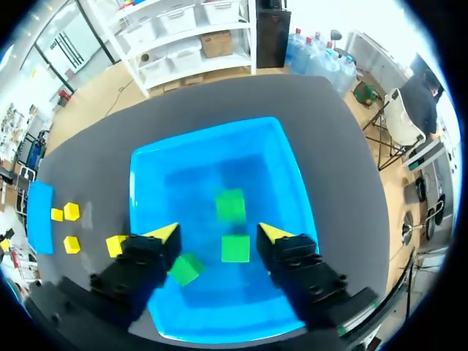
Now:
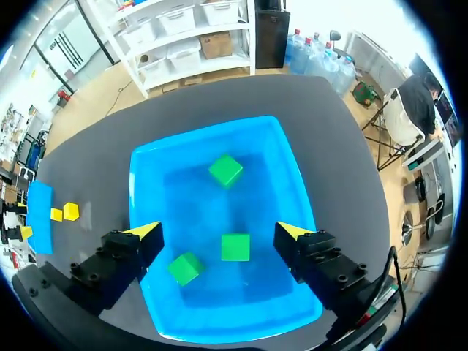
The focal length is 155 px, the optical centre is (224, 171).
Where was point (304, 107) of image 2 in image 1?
[305, 108]
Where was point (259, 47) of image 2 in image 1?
[260, 46]
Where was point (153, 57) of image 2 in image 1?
[153, 56]
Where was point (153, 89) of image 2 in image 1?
[153, 88]
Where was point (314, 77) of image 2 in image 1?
[315, 76]
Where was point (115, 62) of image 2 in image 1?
[115, 61]
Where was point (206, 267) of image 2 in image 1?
[207, 267]
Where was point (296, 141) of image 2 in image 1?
[297, 142]
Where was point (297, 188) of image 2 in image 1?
[298, 189]
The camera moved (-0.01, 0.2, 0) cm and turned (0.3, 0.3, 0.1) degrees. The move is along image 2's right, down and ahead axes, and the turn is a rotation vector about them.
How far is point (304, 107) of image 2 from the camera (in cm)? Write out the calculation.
In image 1: (305, 108)
Lens distortion: too large to triangulate
Depth ≈ 24.3 cm
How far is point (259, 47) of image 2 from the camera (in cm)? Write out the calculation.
In image 1: (260, 46)
Lens distortion: too large to triangulate
Depth ≈ 105.2 cm
